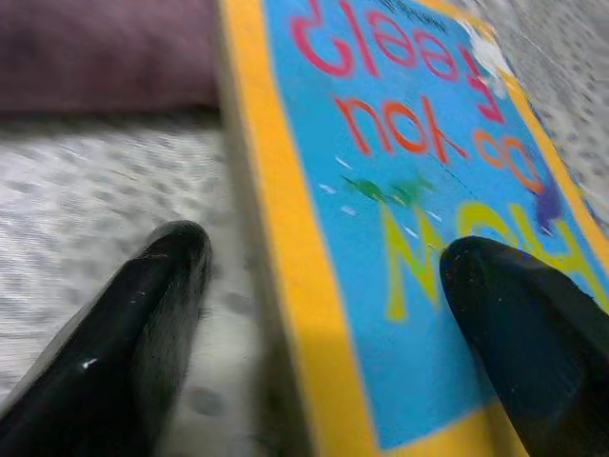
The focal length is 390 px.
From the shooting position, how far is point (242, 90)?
0.099 meters

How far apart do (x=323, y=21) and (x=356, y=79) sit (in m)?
0.023

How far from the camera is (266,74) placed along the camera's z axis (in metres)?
0.104

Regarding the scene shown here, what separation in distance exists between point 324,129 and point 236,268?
45 mm

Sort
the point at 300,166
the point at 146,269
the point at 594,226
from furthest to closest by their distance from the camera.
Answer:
the point at 594,226 > the point at 300,166 > the point at 146,269

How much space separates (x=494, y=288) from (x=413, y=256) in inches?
0.92

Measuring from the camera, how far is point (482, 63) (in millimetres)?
172

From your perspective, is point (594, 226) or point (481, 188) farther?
point (594, 226)

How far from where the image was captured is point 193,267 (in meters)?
0.090

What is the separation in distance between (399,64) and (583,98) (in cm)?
17.7

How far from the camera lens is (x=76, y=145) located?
0.339 feet

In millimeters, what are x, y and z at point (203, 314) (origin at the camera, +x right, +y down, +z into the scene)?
(-26, 22, 96)

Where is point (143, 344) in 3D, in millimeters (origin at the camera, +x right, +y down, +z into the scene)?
(-26, 19, 61)

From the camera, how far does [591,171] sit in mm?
203

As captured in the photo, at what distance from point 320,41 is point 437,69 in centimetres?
5.4

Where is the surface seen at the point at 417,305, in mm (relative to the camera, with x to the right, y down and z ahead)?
(27, 19, 93)

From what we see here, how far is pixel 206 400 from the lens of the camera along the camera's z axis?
3.41 inches

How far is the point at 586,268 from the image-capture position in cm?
13.2

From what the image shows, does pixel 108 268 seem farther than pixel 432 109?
No

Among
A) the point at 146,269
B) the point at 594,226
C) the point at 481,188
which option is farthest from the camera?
the point at 594,226

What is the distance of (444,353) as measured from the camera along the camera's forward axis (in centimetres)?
9.0

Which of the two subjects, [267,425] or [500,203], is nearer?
[267,425]

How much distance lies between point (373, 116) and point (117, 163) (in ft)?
0.243
